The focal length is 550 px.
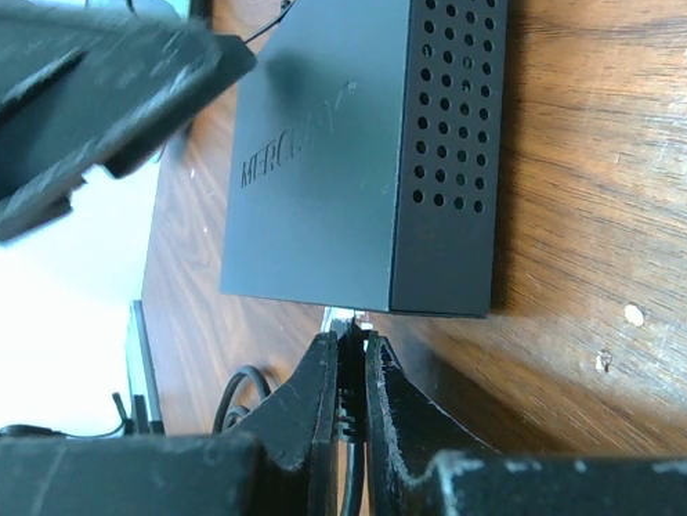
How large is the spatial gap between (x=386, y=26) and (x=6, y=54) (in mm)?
98

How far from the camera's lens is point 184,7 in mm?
469

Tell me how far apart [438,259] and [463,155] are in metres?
0.02

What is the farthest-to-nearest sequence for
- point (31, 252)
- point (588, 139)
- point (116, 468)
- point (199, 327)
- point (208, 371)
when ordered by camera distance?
1. point (31, 252)
2. point (199, 327)
3. point (208, 371)
4. point (588, 139)
5. point (116, 468)

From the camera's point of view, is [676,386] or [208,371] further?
[208,371]

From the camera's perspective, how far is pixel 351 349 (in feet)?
0.43

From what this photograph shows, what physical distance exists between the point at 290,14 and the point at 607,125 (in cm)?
11.8

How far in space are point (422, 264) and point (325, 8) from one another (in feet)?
0.28

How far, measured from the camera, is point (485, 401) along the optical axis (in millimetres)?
123

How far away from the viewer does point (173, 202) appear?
1.790 feet

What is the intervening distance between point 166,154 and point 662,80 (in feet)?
1.97

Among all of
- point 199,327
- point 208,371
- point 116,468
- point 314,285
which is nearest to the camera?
point 116,468

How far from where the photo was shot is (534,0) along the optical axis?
4.87 inches

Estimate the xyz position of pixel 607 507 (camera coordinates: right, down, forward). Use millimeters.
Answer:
(16, 15, 31)

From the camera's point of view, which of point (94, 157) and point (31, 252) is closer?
point (94, 157)

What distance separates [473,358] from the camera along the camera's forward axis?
5.08 inches

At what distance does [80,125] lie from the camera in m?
0.15

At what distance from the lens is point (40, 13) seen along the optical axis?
0.14 metres

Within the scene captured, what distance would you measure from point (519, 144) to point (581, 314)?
0.04 meters

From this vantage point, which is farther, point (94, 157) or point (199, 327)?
point (199, 327)

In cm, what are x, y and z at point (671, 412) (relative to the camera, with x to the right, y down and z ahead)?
(5.3, 2.5, 8.5)

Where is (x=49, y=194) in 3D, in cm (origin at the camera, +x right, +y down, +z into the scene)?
(-7.9, -1.7, 14.8)

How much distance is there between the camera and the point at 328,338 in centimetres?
13.8
